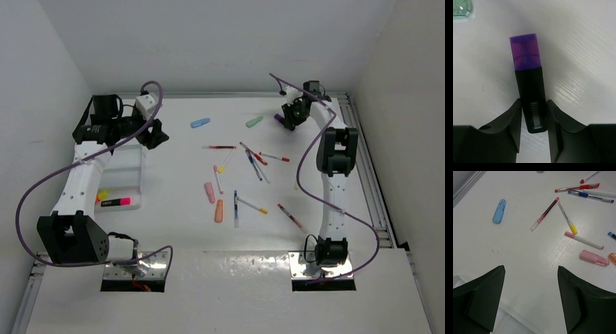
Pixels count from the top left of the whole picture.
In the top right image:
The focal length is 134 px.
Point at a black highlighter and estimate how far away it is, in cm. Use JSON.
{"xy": [526, 65], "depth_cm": 12.5}
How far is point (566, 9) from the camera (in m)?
0.127
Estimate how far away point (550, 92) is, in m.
0.146
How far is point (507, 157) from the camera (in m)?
0.070
